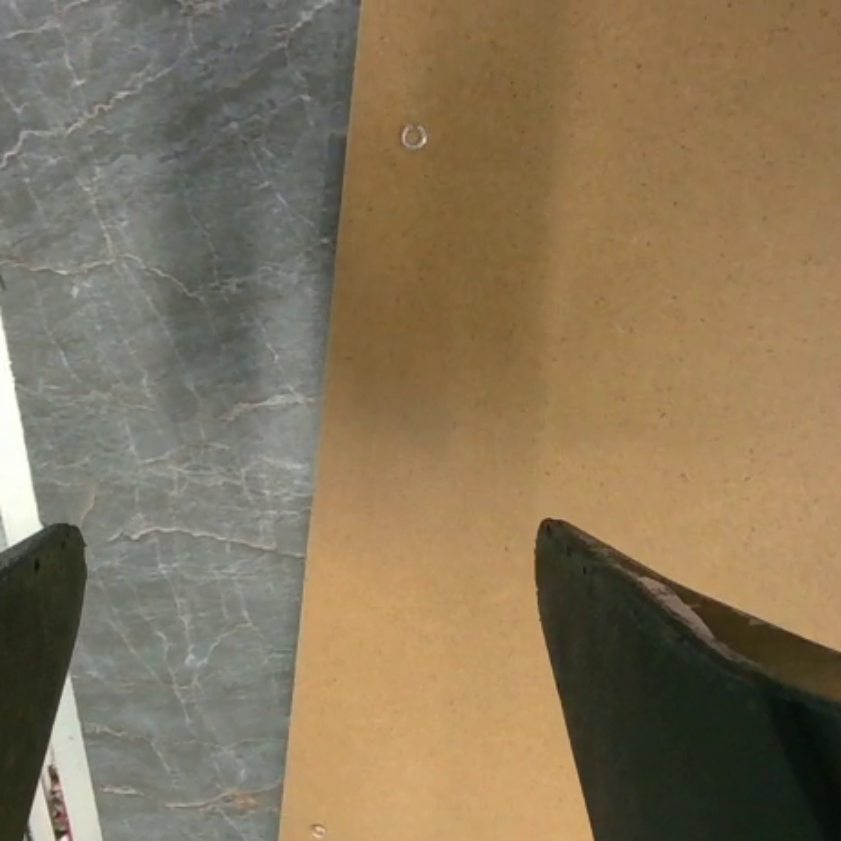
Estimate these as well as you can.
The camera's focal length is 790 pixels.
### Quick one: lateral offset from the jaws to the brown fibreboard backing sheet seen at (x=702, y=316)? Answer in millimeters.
Best guess: 78 millimeters to the right.

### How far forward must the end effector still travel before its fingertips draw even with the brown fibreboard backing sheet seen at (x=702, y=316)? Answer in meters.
0.034 meters from the fingertips.

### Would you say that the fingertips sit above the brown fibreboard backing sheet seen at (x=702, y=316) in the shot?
No.

